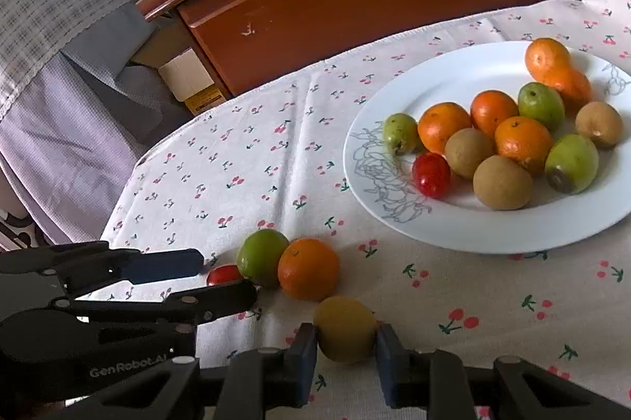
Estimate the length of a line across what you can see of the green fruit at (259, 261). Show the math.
True size ≈ 3.2 cm
Edge pixels: (254, 283), (267, 228)
Apparent size = √((267 - 254)² + (283 - 228)²) = 57 px
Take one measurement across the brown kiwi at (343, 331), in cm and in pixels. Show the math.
True size ≈ 2.5 cm
Edge pixels: (337, 362), (350, 298)
Apparent size = √((350 - 337)² + (362 - 298)²) = 65 px
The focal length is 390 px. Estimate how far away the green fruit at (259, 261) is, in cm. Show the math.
Depth = focal length · true size / apparent size = 390 · 3.2 / 57 = 21.9 cm
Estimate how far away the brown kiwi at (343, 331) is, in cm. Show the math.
Depth = focal length · true size / apparent size = 390 · 2.5 / 65 = 15.0 cm
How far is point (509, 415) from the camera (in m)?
0.070
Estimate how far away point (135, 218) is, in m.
0.351
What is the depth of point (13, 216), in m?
0.606
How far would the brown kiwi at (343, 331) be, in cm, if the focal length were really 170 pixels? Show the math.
Depth = focal length · true size / apparent size = 170 · 2.5 / 65 = 6.5 cm
